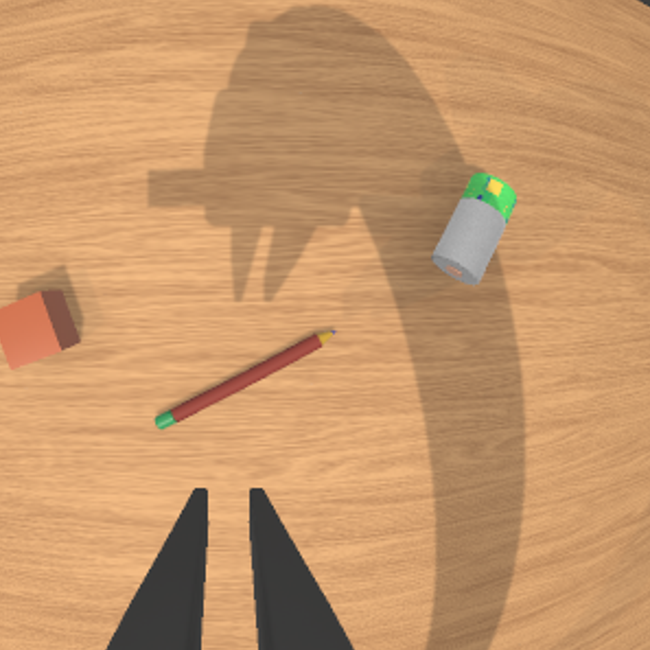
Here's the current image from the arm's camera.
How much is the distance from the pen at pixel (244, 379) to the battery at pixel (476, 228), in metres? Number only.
0.160

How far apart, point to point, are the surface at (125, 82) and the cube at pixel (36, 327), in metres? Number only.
0.156

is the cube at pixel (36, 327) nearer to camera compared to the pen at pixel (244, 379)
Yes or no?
Yes.

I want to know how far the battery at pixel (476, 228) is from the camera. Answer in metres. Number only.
0.246

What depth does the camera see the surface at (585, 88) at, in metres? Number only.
0.297

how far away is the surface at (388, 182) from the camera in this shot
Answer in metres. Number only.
0.264

